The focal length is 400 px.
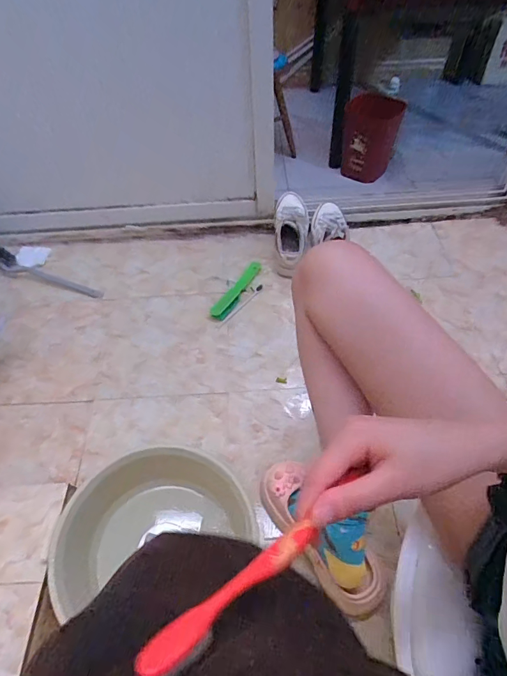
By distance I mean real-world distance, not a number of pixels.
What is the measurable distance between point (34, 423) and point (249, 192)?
0.778 m

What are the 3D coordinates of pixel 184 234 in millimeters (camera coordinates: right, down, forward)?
(-202, -302, 1175)

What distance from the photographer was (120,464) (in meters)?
0.679

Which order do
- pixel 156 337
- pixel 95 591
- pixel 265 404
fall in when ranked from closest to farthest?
pixel 95 591, pixel 265 404, pixel 156 337

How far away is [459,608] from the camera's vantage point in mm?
463

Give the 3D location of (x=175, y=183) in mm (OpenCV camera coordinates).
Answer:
(-207, -414, 1079)

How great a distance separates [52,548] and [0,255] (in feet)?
2.700

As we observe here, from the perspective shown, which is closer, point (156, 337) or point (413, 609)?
point (413, 609)

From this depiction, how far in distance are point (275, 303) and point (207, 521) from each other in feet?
1.725

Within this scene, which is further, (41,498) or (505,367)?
(505,367)

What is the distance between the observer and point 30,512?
0.619m

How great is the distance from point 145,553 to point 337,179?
1.859m

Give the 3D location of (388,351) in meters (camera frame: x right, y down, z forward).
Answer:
(0.170, 0.017, 0.508)

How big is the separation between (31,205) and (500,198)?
1320 millimetres

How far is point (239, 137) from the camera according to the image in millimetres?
972

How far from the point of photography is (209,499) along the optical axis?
2.387ft

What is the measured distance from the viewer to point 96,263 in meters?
1.111

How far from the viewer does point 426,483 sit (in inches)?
9.32

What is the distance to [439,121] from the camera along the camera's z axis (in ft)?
7.351

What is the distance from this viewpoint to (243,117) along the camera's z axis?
93.8 centimetres

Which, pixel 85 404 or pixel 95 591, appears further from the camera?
pixel 85 404

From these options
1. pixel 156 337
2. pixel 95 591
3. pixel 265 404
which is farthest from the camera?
pixel 156 337

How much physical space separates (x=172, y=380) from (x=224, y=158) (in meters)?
0.570
